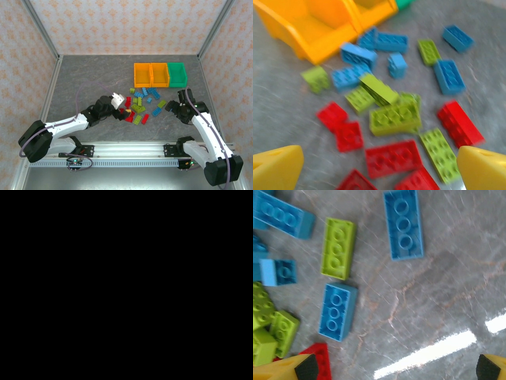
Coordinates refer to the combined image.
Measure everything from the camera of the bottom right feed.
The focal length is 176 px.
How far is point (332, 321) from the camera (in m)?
0.206
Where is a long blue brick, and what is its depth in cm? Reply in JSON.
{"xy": [282, 219], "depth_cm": 19.9}
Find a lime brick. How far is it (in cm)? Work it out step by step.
Location: (338, 248)
Edges: (334, 277), (341, 219)
Size in pixels = sqrt((341 - 334)^2 + (277 - 219)^2) = 58 px
True size ≈ 6.5 cm
Distance = focal length * true size / size in pixels = 176 * 6.5 / 58 = 19.7 cm
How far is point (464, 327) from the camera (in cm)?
18.9
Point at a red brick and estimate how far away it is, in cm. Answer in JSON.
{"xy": [323, 370], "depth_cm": 23.3}
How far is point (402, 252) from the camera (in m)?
0.185
